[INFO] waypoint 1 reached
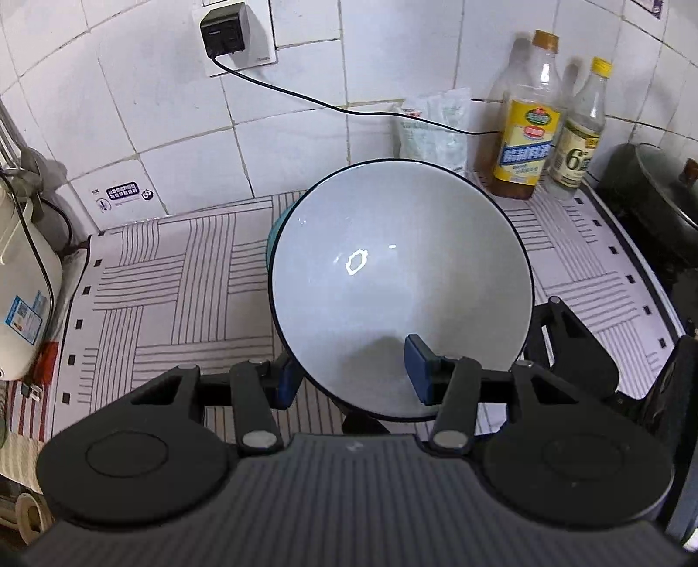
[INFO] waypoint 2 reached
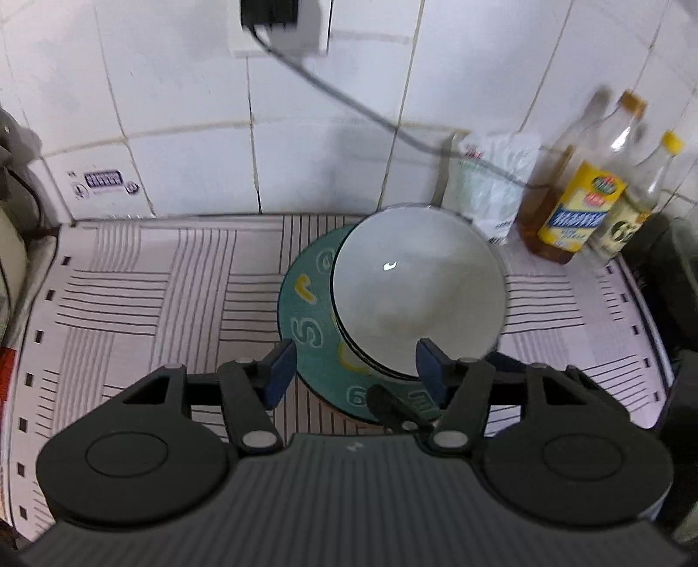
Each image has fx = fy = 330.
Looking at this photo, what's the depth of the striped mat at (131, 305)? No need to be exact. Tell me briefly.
Approximately 299 millimetres.

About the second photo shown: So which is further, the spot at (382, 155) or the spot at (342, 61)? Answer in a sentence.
The spot at (382, 155) lies farther out.

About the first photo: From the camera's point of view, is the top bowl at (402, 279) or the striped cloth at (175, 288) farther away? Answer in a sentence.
The striped cloth is the farther one.

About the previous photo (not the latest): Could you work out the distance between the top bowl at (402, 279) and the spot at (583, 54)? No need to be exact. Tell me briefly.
508 millimetres

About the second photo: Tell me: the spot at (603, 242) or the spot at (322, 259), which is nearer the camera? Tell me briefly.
the spot at (322, 259)

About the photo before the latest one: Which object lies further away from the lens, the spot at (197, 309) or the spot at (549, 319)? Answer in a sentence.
The spot at (197, 309) is the farther one.

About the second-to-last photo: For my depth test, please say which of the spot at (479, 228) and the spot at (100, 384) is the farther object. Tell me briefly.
The spot at (100, 384).

